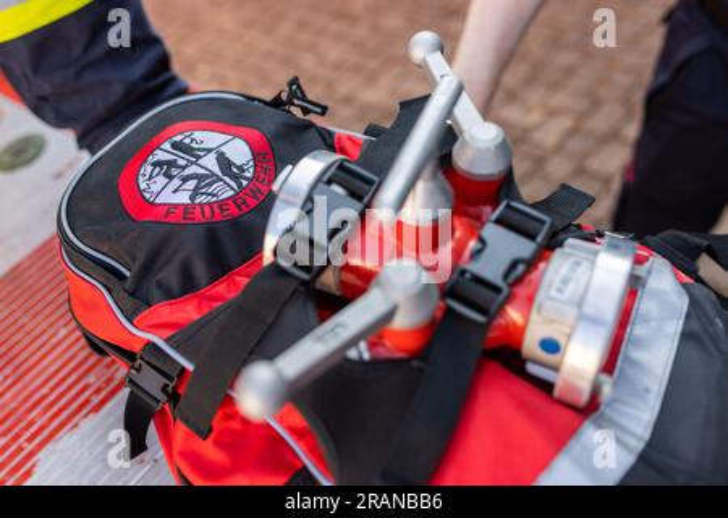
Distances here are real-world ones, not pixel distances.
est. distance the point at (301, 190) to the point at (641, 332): 241 millimeters.
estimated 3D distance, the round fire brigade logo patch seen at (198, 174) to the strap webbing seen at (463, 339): 275 millimeters.
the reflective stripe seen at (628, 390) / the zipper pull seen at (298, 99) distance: 383 millimeters.
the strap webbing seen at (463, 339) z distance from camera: 667 millimeters.
